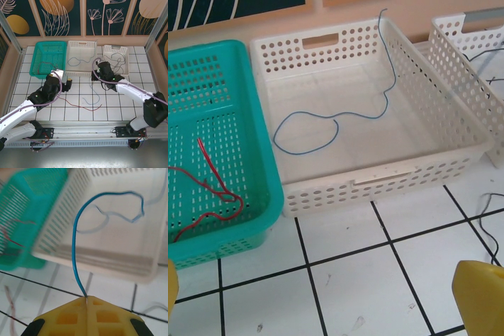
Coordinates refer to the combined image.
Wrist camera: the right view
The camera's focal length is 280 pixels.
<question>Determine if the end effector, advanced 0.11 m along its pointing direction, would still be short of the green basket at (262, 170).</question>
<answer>yes</answer>
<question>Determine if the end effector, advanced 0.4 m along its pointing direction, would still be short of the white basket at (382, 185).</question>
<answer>no</answer>
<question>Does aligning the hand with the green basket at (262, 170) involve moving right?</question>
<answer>no</answer>
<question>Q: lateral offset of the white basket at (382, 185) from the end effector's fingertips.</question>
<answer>It comes to 0.081 m right.</answer>
